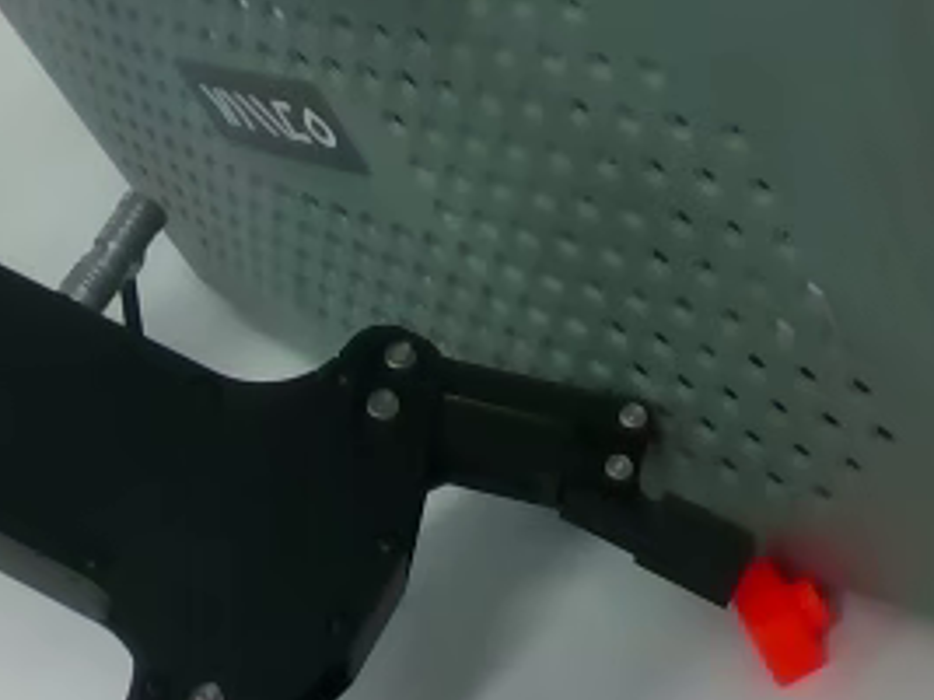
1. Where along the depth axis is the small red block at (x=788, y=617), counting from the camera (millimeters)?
Close to 373 millimeters.
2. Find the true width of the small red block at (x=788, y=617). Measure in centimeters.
Around 1.6 centimeters, I'd say.
